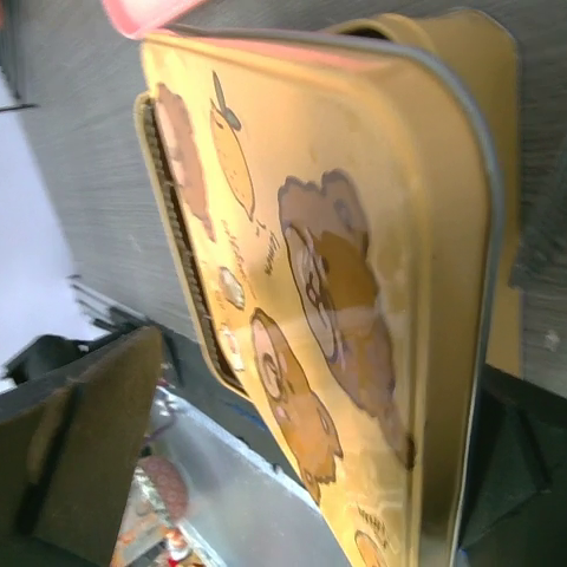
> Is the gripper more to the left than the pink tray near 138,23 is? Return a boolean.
False
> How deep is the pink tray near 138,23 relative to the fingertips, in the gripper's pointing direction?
Roughly 25.5 cm.
